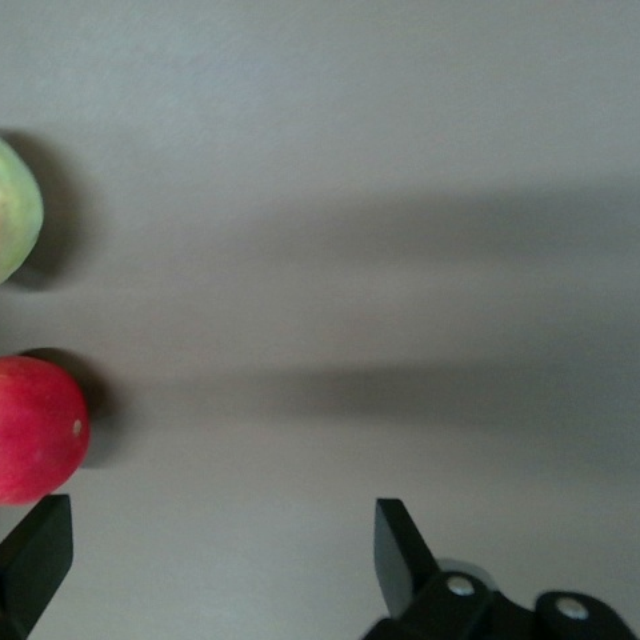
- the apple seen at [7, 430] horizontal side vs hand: Left
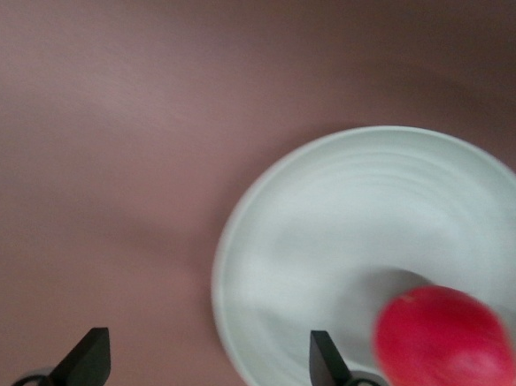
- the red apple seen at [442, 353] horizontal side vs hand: Right
